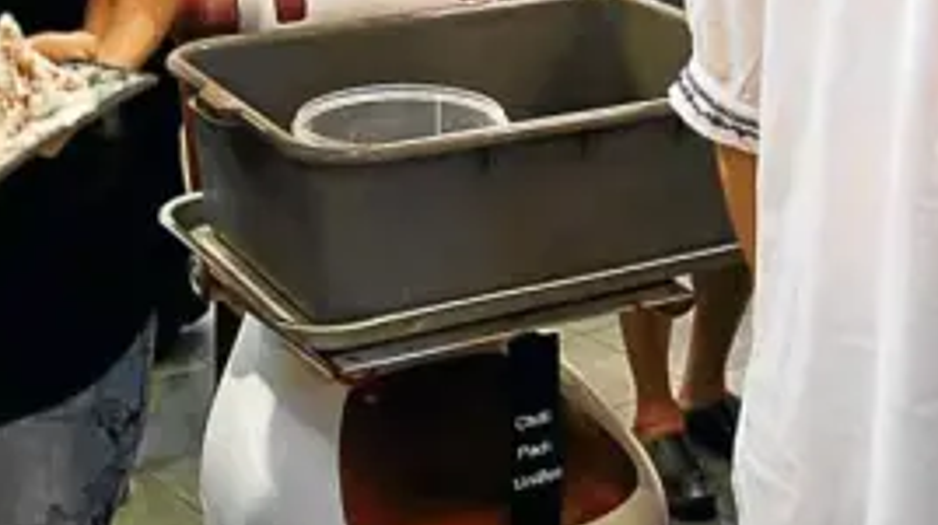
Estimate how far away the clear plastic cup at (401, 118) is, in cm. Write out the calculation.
Opposite edges: (291, 124), (505, 110)
True size ~ 21.6 cm
Apparent size = sqrt((505 - 291)**2 + (124 - 110)**2) = 214 px
Focal length ~ 2050 px
Depth = focal length * true size / apparent size = 2050 * 21.6 / 214 = 206.9 cm
